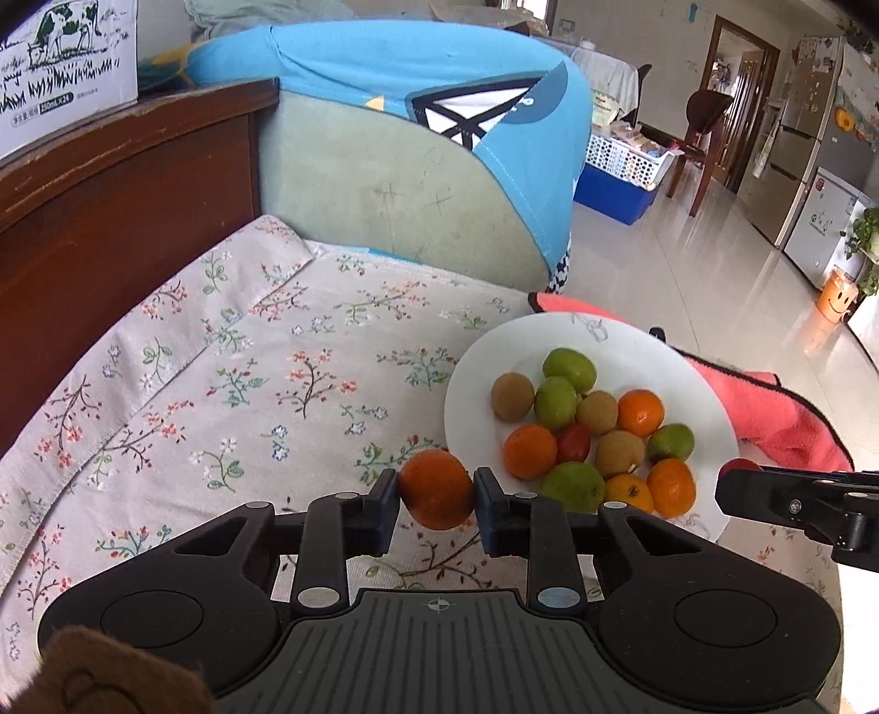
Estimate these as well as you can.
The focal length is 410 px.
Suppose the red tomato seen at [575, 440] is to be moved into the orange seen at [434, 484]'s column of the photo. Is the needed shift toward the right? no
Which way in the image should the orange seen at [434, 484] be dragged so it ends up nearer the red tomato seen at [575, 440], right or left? right
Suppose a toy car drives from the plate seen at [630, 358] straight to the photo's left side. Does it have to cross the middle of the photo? yes
